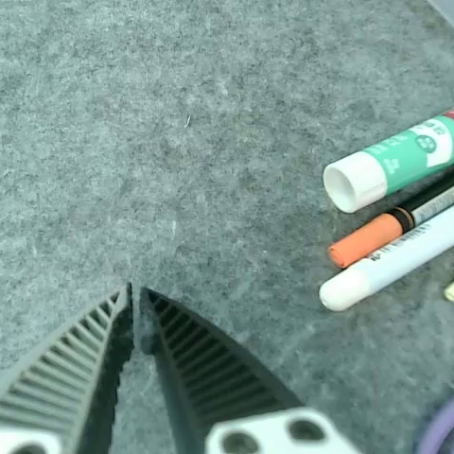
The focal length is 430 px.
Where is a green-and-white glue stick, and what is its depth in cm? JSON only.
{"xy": [397, 157], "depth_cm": 15.3}
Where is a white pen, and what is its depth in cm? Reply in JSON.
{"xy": [400, 266], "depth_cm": 14.8}
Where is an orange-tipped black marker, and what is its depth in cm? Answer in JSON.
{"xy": [395, 226], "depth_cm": 15.4}
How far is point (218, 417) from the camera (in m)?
0.079
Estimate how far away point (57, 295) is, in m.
0.154
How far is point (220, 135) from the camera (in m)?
0.174
